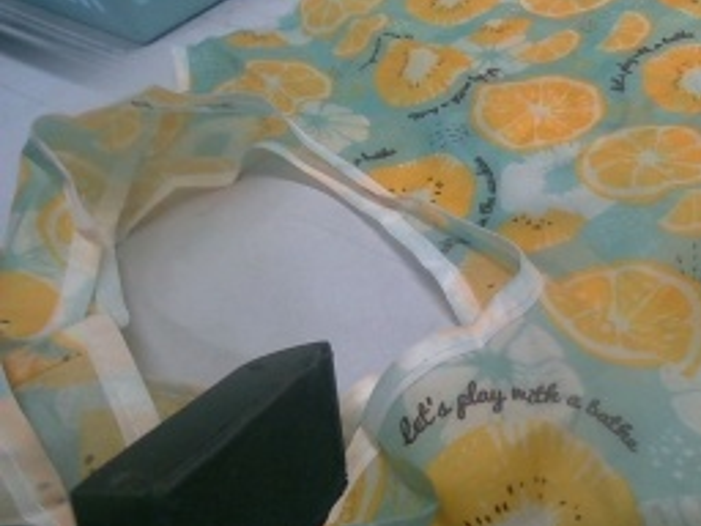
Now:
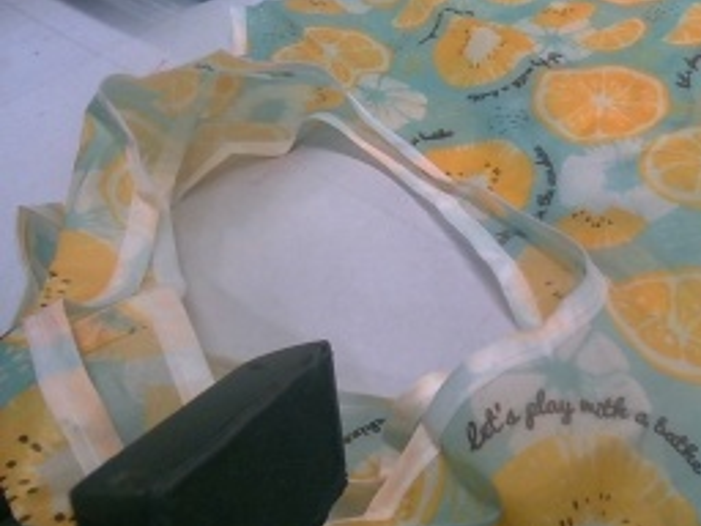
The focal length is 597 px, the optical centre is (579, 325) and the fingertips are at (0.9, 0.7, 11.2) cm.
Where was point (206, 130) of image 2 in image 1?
[151, 167]
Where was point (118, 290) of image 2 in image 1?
[59, 325]
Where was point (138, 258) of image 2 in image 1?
[80, 294]
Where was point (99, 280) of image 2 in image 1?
[40, 318]
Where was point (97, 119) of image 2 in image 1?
[32, 161]
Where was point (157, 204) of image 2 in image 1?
[99, 240]
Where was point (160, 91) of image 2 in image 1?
[99, 131]
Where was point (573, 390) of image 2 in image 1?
[505, 379]
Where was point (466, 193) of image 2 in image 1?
[409, 207]
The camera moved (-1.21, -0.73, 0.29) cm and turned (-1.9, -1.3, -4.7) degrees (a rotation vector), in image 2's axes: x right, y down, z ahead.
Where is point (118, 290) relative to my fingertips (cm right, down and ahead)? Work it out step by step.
Same point in image 1: (59, 325)
Lens distortion: small
Corrected for the turn = (59, 325) rotated by (1.9, 1.3, 4.7) degrees = (84, 264)
Shift in x = 84 - 118 = -34 px
Pixels from centre = 84 - 579 = -495 px
Depth = (focal length * move right - pixels from centre * move ahead) / shift = (597 * (-1.21) - (-495) * 0.29) / (-34) = (-722.37 - (-143.55)) / (-34) = -578.82 / (-34) = 17.0 cm
Right of the camera ~ -13.3 cm
Down from the camera ~ -1.0 cm
From the fingertips = (right, down, depth) - fingertips = (-13.3, -1.0, 17.0) - (0.9, 0.7, 11.2) = (-14.2, -1.7, 5.8) cm
Between the fingers? no
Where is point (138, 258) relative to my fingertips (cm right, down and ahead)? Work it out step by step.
Same point in image 1: (80, 294)
Lens distortion: small
Corrected for the turn = (80, 294) rotated by (1.9, 1.3, 4.7) degrees = (106, 235)
Shift in x = 106 - 138 = -32 px
Pixels from centre = 106 - 579 = -473 px
Depth = (focal length * move right - pixels from centre * move ahead) / shift = (597 * (-1.21) - (-473) * 0.29) / (-32) = (-722.37 - (-137.17)) / (-32) = -585.2 / (-32) = 18.3 cm
Right of the camera ~ -13.7 cm
Down from the camera ~ -2.1 cm
From the fingertips = (right, down, depth) - fingertips = (-13.7, -2.1, 18.3) - (0.9, 0.7, 11.2) = (-14.6, -2.8, 7.1) cm
Between the fingers? no
